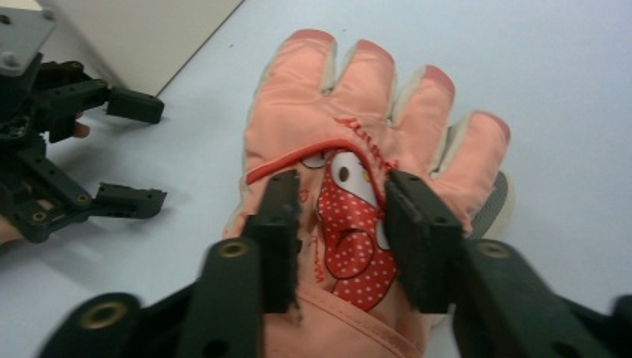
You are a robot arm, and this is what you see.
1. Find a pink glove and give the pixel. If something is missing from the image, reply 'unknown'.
column 365, row 149
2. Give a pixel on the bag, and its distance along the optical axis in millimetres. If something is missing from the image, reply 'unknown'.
unknown
